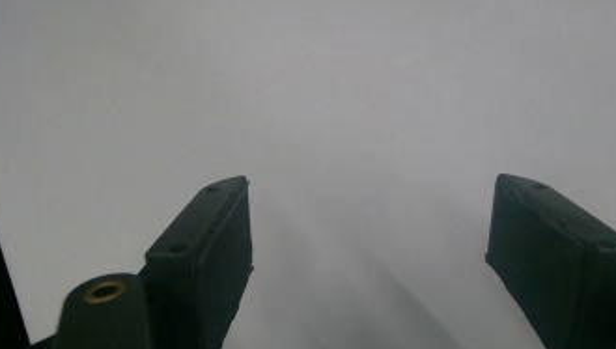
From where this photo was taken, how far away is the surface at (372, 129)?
Approximately 17.0cm.
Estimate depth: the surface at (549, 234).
Approximately 7.2cm.
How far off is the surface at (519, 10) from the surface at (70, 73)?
Approximately 23.5cm.
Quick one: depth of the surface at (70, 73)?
Approximately 20.5cm.
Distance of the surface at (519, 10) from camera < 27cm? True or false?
True.
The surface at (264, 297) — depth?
Approximately 13.1cm.
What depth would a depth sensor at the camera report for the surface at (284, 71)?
Approximately 19.5cm.
